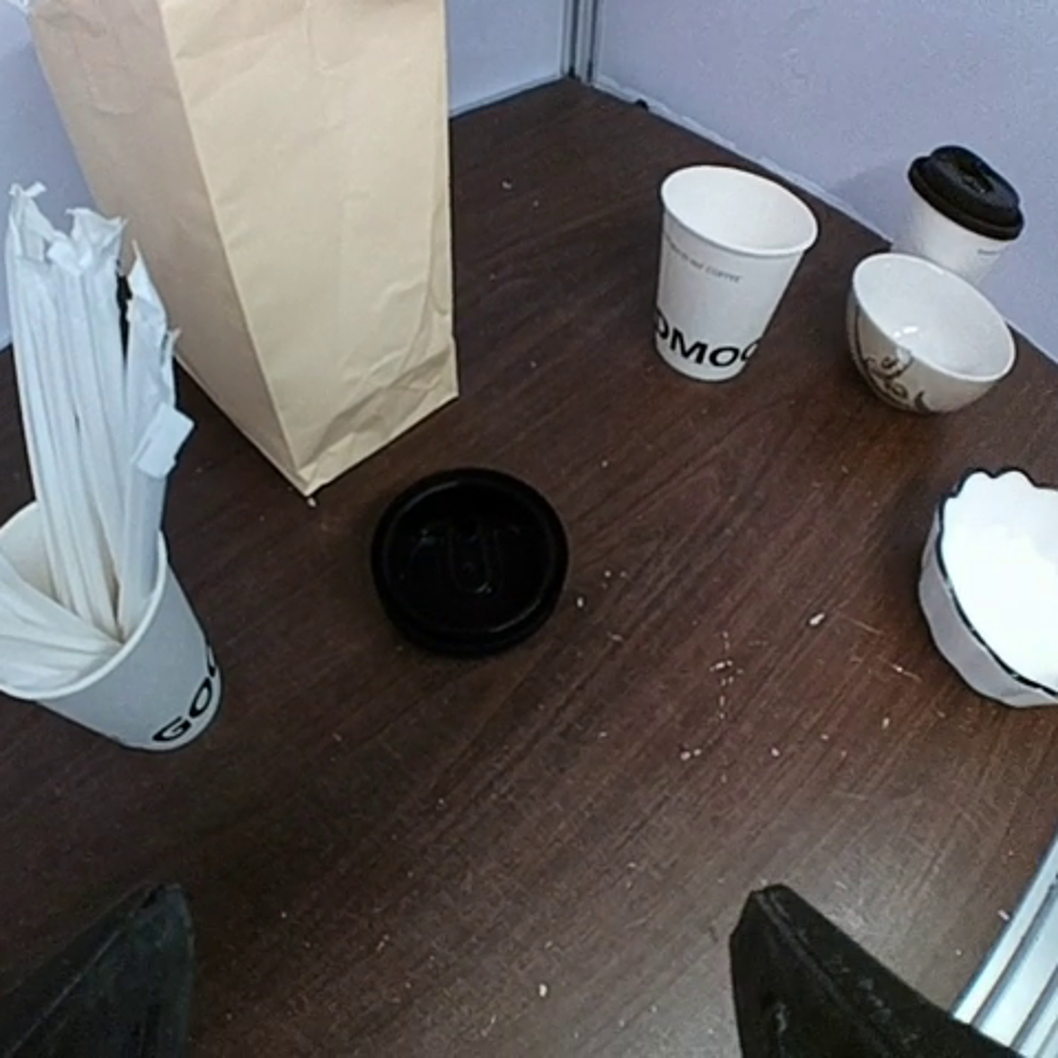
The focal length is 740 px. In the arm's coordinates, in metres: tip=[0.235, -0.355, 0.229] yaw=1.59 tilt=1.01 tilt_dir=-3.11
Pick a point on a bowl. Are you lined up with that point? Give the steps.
Bowl: at (1021, 589)
Spot straight below the gripper: (470, 969)
Gap right in the picture ≈ 0.315 m
Gap up in the picture ≈ 0.165 m
Picture right, in the arm's axes = (cos(yaw), sin(yaw)) = (cos(1.59), sin(1.59)) = (-0.019, 1.000)
Picture up, in the arm's axes = (-sin(yaw), cos(yaw)) = (-1.000, -0.019)
Move = gap right × picture right + gap up × picture up = 0.315 × (-0.019, 1.000) + 0.165 × (-1.000, -0.019) = (-0.171, 0.312) m
New position = tip + move = (0.235, -0.355) + (-0.171, 0.312) = (0.064, -0.043) m
Length of the move = √((-0.171)² + 0.312²) = 0.356 m
Lined up (within 0.02 m)? 0.356 ≥ 0.02, so no
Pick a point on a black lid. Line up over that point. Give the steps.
Black lid: at (468, 545)
Spot straight below the gripper: (470, 969)
Gap right in the picture ≈ -0.001 m
Gap up in the picture ≈ 0.191 m
Picture right, in the arm's axes = (cos(yaw), sin(yaw)) = (cos(1.59), sin(1.59)) = (-0.019, 1.000)
Picture up, in the arm's axes = (-sin(yaw), cos(yaw)) = (-1.000, -0.019)
Move = gap right × picture right + gap up × picture up = -0.001 × (-0.019, 1.000) + 0.191 × (-1.000, -0.019) = (-0.191, -0.005) m
New position = tip + move = (0.235, -0.355) + (-0.191, -0.005) = (0.044, -0.360) m
Length of the move = √((-0.191)² + (-0.005)²) = 0.191 m
Lined up already (within 0.02 m)? 0.191 ≥ 0.02, so no
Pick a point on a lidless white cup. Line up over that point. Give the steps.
Lidless white cup: at (713, 265)
Spot straight below the gripper: (470, 969)
Gap right in the picture ≈ 0.128 m
Gap up in the picture ≈ 0.313 m
Picture right, in the arm's axes = (cos(yaw), sin(yaw)) = (cos(1.59), sin(1.59)) = (-0.019, 1.000)
Picture up, in the arm's axes = (-sin(yaw), cos(yaw)) = (-1.000, -0.019)
Move = gap right × picture right + gap up × picture up = 0.128 × (-0.019, 1.000) + 0.313 × (-1.000, -0.019) = (-0.315, 0.122) m
New position = tip + move = (0.235, -0.355) + (-0.315, 0.122) = (-0.080, -0.233) m
Length of the move = √((-0.315)² + 0.122²) = 0.338 m
Lined up already (within 0.02 m)? 0.338 ≥ 0.02, so no
